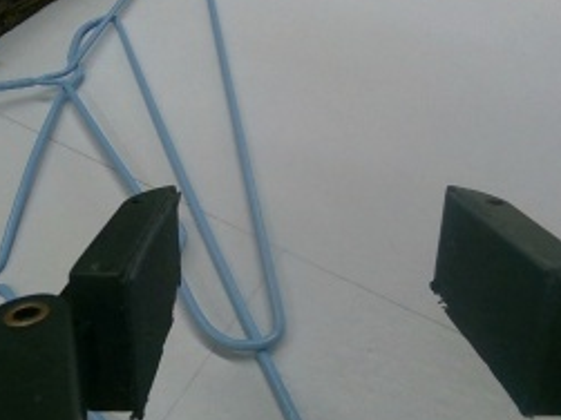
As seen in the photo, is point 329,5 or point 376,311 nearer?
point 376,311

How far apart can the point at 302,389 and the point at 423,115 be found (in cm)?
15.3

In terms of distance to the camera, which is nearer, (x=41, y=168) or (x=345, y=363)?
(x=345, y=363)

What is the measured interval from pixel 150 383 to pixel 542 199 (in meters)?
0.194

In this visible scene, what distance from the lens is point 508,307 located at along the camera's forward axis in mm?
81

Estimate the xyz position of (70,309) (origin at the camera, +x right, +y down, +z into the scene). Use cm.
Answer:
(-3.1, 1.5, 7.0)

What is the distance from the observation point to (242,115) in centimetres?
27.2

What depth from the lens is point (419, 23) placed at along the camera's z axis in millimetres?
302

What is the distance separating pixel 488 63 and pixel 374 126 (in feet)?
0.260

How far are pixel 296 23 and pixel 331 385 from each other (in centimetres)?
23.3

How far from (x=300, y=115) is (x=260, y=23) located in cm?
9.6

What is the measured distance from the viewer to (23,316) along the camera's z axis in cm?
6.8

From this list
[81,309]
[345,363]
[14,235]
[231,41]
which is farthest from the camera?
[231,41]

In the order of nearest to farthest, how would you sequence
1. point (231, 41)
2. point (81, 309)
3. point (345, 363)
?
1. point (81, 309)
2. point (345, 363)
3. point (231, 41)

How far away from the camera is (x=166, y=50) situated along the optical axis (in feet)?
1.041

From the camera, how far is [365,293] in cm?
19.9

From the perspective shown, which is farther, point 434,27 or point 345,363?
point 434,27

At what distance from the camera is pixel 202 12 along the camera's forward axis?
1.117 feet

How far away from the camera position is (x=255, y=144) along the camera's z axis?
257 mm

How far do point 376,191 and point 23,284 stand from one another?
170mm

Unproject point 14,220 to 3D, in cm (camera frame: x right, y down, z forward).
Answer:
(-13.6, 0.5, 24.2)

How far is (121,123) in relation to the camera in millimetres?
279

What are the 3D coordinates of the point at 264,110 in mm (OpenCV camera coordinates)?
(-9, -56, 272)
